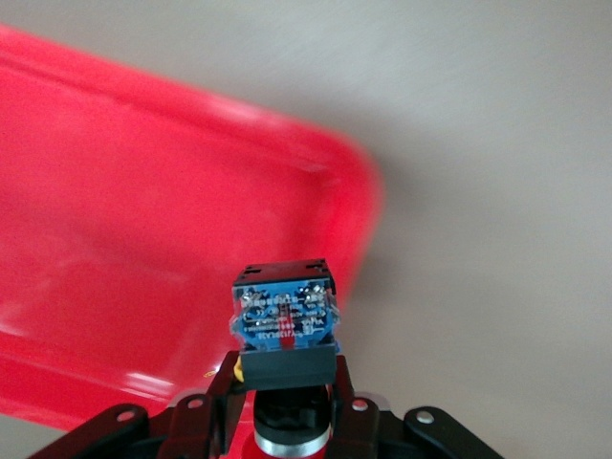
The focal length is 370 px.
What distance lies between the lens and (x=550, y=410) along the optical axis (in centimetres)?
28.8

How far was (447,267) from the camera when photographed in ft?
0.825

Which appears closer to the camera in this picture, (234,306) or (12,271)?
(234,306)

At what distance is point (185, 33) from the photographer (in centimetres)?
20.9

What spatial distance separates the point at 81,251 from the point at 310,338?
0.704ft

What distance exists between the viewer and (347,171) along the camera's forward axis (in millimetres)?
229

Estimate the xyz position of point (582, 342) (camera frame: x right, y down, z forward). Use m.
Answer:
(0.197, 0.079, 0.265)

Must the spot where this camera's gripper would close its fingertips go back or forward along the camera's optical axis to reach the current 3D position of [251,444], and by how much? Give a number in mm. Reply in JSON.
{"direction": "forward", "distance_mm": 28}

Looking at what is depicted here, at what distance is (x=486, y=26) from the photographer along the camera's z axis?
19.9cm

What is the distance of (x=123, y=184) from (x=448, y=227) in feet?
0.712

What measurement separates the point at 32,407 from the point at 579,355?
41.3 centimetres

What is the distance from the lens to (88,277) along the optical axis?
0.274 meters

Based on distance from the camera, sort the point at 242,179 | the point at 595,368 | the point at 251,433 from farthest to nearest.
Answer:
the point at 595,368, the point at 242,179, the point at 251,433

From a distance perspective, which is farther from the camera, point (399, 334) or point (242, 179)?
point (399, 334)

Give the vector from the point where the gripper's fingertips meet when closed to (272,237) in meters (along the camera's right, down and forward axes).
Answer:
(-0.015, -0.060, 0.088)

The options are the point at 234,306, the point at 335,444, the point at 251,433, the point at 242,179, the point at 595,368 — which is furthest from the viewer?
the point at 595,368

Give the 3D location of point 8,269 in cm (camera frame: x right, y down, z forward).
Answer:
(-22.6, 2.7, 27.6)

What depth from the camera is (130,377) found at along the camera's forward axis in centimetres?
30.4

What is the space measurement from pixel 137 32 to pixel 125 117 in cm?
5.0

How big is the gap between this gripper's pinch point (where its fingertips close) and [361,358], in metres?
0.133

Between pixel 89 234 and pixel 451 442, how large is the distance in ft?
0.854

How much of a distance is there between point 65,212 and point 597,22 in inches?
13.54

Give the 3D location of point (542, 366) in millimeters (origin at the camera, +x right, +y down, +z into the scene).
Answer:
(174, 99, 274)

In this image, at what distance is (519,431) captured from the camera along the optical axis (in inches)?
11.72

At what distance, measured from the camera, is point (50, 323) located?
29.1 centimetres

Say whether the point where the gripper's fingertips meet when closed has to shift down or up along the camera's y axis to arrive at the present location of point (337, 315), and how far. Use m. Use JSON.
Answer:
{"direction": "up", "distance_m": 0.032}

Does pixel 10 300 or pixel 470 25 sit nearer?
pixel 470 25
